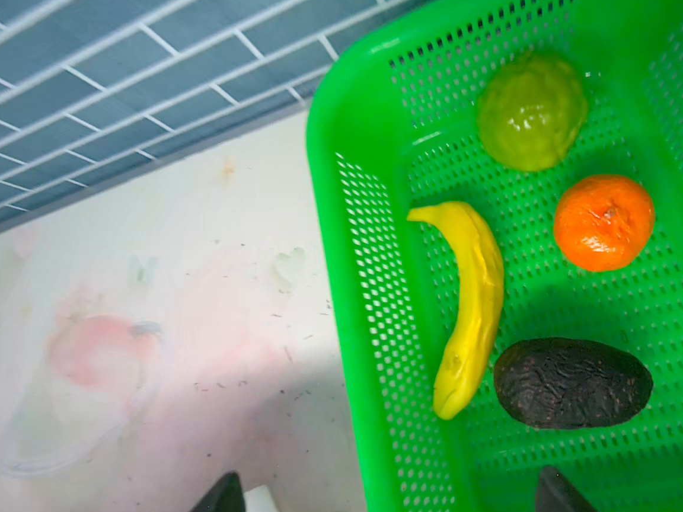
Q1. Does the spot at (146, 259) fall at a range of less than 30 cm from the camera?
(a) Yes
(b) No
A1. b

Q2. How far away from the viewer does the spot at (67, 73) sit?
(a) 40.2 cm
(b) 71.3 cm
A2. a

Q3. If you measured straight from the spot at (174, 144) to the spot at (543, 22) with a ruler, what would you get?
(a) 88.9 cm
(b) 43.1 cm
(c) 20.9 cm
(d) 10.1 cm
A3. b

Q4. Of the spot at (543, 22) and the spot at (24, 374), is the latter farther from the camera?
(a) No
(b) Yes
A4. b

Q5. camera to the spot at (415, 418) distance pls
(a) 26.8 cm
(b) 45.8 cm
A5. a

